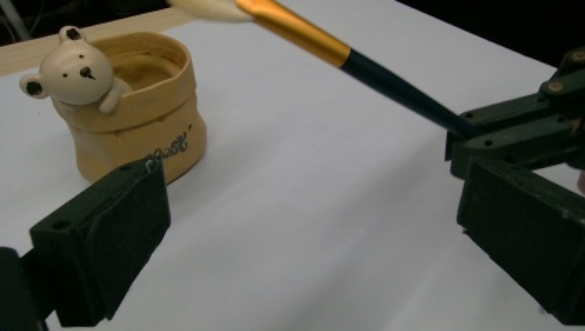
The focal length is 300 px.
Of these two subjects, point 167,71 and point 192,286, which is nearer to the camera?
point 192,286

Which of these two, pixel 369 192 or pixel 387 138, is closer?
pixel 369 192

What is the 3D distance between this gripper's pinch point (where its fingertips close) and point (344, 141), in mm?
147

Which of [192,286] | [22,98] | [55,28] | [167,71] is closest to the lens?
[192,286]

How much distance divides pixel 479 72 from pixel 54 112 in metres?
0.433

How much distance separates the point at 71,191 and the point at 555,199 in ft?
0.802

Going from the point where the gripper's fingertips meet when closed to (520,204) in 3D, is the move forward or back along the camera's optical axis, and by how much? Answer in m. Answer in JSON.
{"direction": "back", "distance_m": 0.046}

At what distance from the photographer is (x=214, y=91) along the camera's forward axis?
0.919ft

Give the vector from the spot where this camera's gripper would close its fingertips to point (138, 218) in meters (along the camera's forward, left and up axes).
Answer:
(-0.039, 0.047, -0.011)

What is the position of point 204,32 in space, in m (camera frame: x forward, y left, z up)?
(0.350, 0.103, 0.157)

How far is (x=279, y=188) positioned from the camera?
0.215 meters

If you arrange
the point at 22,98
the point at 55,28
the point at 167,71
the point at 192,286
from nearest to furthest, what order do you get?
the point at 192,286 < the point at 167,71 < the point at 22,98 < the point at 55,28

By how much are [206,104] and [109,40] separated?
0.307ft

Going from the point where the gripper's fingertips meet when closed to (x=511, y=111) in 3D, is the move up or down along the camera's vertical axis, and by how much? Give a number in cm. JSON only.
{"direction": "up", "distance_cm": 2.5}

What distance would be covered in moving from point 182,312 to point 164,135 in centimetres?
9.9

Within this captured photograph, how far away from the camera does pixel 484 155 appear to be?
0.117 m

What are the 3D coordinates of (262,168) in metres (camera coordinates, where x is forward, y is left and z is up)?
(0.226, 0.022, -0.002)

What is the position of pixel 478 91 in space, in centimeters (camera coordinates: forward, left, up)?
(32.2, -20.1, 8.0)

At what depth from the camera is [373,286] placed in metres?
0.176

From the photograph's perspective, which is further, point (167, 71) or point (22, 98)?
point (22, 98)

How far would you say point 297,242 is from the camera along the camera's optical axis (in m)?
0.190

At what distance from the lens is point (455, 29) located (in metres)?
0.421

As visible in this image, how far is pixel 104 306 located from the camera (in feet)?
0.200

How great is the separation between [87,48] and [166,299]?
0.424ft

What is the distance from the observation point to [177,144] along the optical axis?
0.188 metres

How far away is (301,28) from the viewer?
85 mm

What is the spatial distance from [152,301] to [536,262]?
0.167 metres
